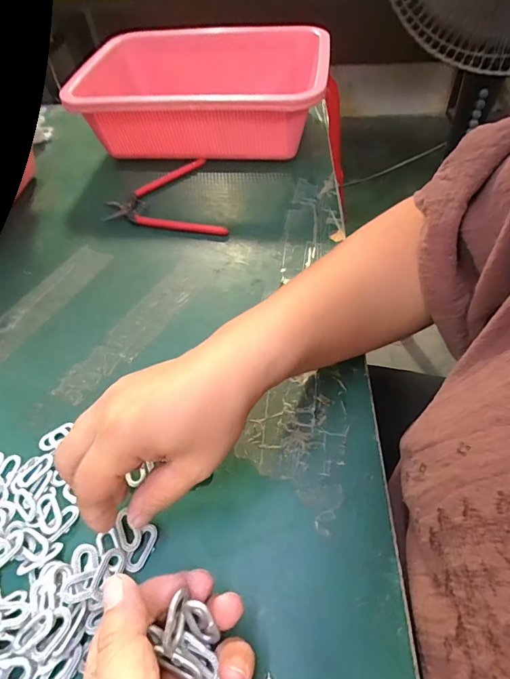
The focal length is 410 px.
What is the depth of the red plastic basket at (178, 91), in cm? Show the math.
Opposite edges: (59, 91), (324, 91)
Physical size ≈ 33.2 cm
Apparent size = 324 - 59 = 265 px
Distance = focal length · physical size / apparent size = 410 · 33.2 / 265 = 51.4 cm
